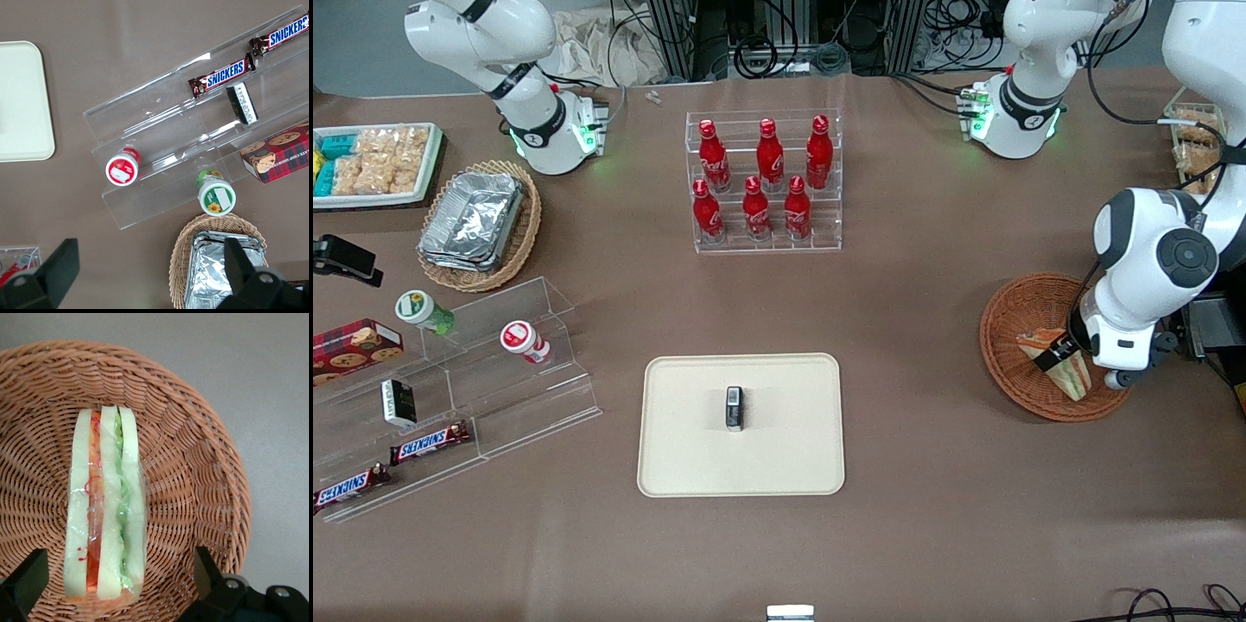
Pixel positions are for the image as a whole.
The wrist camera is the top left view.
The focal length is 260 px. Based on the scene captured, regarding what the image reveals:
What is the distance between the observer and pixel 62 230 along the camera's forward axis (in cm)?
65.0

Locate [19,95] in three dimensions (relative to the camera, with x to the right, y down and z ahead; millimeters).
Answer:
(-297, -131, 583)

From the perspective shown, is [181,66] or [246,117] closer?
[246,117]

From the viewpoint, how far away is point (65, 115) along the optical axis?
0.585m

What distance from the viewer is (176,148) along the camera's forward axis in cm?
57.4

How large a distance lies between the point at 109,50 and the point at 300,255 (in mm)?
661

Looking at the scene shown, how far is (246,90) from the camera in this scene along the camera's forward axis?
15.97 inches

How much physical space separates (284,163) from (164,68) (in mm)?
319

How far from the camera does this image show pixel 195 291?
0.559 metres

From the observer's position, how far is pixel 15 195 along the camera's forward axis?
2.098 ft

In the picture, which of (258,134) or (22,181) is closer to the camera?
(258,134)

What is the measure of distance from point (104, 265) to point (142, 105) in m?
0.413

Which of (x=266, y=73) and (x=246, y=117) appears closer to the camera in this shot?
(x=246, y=117)

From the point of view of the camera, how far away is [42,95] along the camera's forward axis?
576 millimetres

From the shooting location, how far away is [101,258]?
0.658 metres

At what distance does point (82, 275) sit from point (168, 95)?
19.69 inches

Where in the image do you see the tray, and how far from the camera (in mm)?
(6, 135), 606 mm

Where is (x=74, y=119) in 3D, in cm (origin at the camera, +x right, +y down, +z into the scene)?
(-17.7, -7.9, 58.4)
